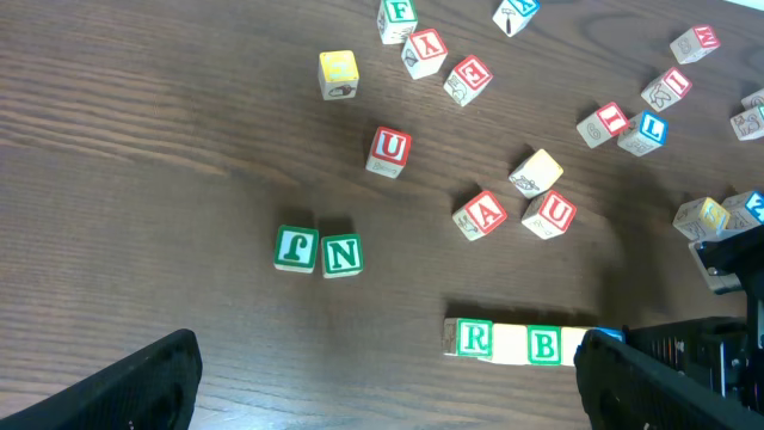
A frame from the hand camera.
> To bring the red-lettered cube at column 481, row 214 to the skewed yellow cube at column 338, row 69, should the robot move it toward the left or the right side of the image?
left
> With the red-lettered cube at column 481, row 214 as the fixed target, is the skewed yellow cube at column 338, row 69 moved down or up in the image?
down
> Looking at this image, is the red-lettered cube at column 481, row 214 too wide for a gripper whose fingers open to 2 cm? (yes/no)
yes
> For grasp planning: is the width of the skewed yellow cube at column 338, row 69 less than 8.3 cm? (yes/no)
yes
